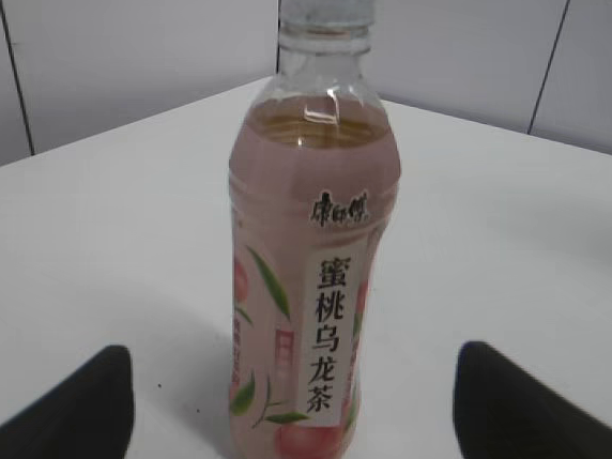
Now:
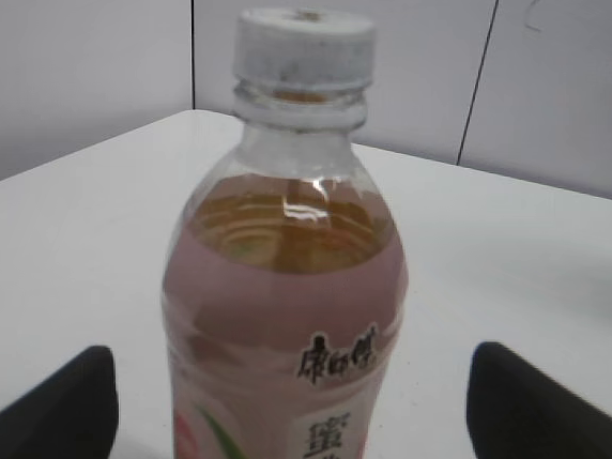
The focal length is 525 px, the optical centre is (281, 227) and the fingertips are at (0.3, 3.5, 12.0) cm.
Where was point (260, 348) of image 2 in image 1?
[286, 197]
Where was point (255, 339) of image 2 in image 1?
[283, 191]
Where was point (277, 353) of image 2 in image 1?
[297, 201]
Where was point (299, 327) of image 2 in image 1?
[312, 185]
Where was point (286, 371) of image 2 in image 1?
[303, 215]
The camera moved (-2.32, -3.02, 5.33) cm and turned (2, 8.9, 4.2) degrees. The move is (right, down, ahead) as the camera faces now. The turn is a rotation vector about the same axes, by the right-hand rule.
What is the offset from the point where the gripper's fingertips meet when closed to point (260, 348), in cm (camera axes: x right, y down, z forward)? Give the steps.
Same point in image 1: (286, 197)
Lens distortion: small
Without the rotation = (286, 197) rotated by (-2, -8.9, -4.2) degrees = (202, 218)
Shift in y = 218 − 348 = -130 px
Pixels from centre = 218 − 227 = -9 px
Depth = (focal length × move down − pixels from centre × move ahead) / shift = (525 × (-3.02) − (-9) × 5.33) / (-130) = (-1585.5 − (-47.97)) / (-130) = -1537.53 / (-130) = 11.8 cm
Right of the camera = (x − centre x) × depth / focal length = (260 − 281) × 11.8 / 525 = -0.5 cm
Down from the camera = (y − centre y) × depth / focal length = (348 − 227) × 11.8 / 525 = 2.7 cm
Offset = (right, down, depth) − fingertips = (-0.5, 2.7, 11.8) − (0.3, 3.5, 12.0) = (-0.8, -0.8, -0.2) cm
Would closing now pinch that exact spot? yes
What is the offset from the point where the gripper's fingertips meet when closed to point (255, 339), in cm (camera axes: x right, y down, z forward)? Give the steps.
Same point in image 1: (283, 191)
Lens distortion: small
Without the rotation = (283, 191) rotated by (-2, -8.9, -4.2) degrees = (199, 212)
Shift in y = 212 − 339 = -127 px
Pixels from centre = 212 − 227 = -15 px
Depth = (focal length × move down − pixels from centre × move ahead) / shift = (525 × (-3.02) − (-15) × 5.33) / (-127) = (-1585.5 − (-79.95)) / (-127) = -1505.55 / (-127) = 11.9 cm
Right of the camera = (x − centre x) × depth / focal length = (255 − 281) × 11.9 / 525 = -0.6 cm
Down from the camera = (y − centre y) × depth / focal length = (339 − 227) × 11.9 / 525 = 2.5 cm
Offset = (right, down, depth) − fingertips = (-0.6, 2.5, 11.9) − (0.3, 3.5, 12.0) = (-0.9, -1.0, -0.1) cm
Would closing now pinch that exact spot? yes
